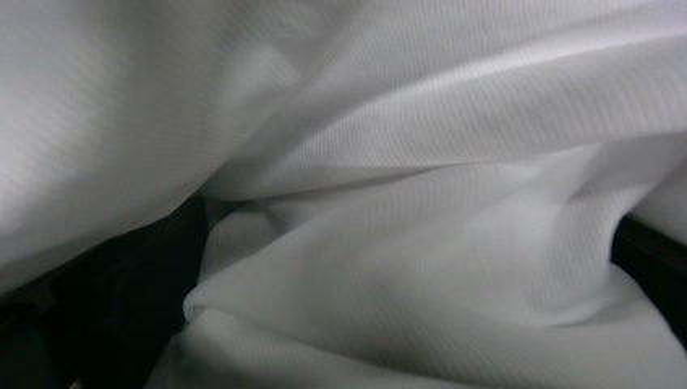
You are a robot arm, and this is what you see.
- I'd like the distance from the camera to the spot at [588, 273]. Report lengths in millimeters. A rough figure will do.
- approx. 71mm
